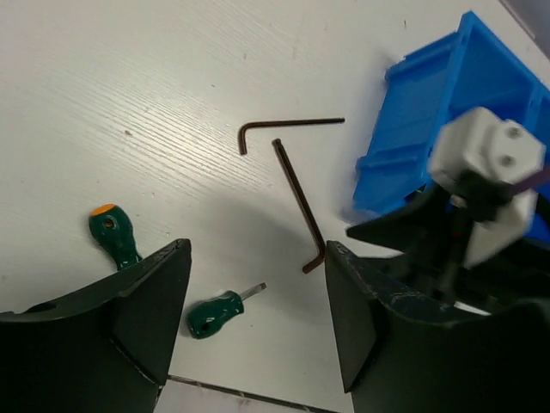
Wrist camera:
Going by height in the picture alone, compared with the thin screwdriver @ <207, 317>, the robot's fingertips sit higher.
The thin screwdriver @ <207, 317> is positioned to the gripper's left.
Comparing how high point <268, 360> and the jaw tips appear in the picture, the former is lower.
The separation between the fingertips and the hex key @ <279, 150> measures 25.5 cm.
